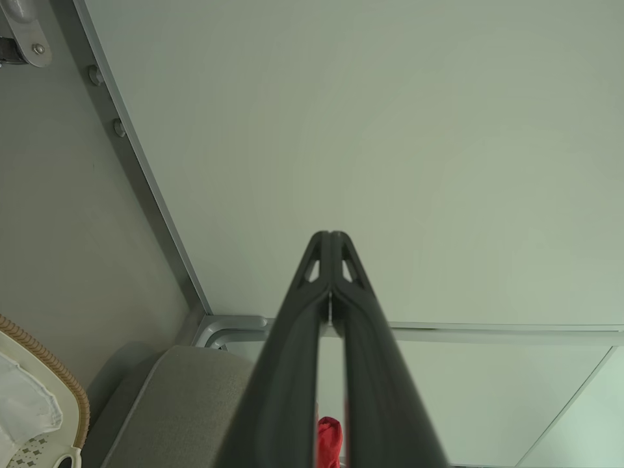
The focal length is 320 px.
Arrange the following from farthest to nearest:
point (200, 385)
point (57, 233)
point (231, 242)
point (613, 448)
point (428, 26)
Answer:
point (613, 448)
point (231, 242)
point (200, 385)
point (57, 233)
point (428, 26)

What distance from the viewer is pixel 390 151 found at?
0.571m

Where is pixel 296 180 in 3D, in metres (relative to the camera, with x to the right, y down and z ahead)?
(-0.031, -0.108, 0.632)

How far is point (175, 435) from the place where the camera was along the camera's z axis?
1.767 ft

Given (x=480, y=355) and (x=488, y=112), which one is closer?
(x=488, y=112)

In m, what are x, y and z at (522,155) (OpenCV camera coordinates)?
(0.370, -0.138, 0.534)

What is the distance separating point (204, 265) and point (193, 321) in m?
0.261

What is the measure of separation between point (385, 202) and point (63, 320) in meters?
0.621

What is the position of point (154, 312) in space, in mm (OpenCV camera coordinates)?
(-386, 192, 787)

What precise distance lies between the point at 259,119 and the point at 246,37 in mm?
130

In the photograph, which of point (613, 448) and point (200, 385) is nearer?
point (200, 385)

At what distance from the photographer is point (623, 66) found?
1.409 feet

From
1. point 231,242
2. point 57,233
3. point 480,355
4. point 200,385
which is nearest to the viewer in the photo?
point 57,233

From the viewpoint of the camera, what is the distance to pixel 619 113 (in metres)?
0.468

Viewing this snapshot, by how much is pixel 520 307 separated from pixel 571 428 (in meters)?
0.637

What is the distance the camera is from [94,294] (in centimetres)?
61.2

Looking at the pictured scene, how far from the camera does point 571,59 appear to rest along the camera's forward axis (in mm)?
437

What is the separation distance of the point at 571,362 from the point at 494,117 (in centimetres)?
77.0

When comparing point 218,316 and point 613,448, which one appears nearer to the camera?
point 218,316

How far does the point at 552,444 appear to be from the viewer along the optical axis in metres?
1.091

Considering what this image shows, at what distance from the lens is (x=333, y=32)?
470 mm

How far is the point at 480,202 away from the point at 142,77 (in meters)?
0.663

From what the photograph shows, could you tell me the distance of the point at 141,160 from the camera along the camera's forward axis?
64.6 cm
